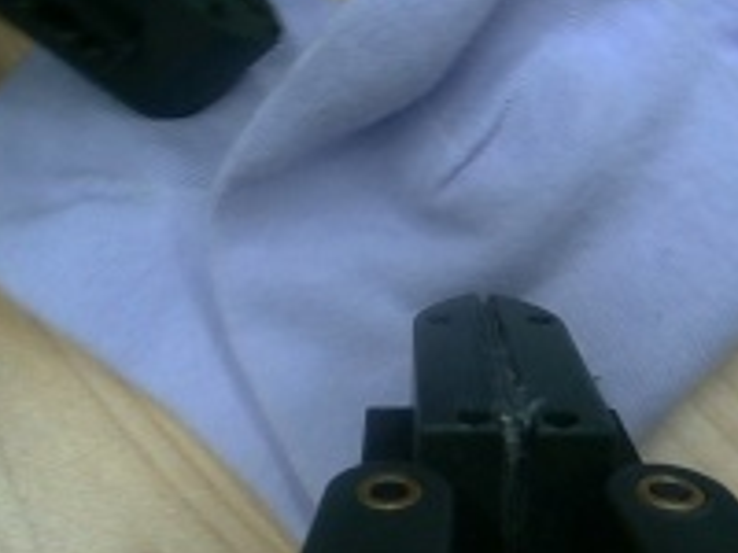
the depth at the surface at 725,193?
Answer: 116 millimeters.
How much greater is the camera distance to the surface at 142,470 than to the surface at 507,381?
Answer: 27 millimeters.
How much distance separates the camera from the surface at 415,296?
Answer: 99 millimeters.
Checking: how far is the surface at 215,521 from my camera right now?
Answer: 106 millimeters.
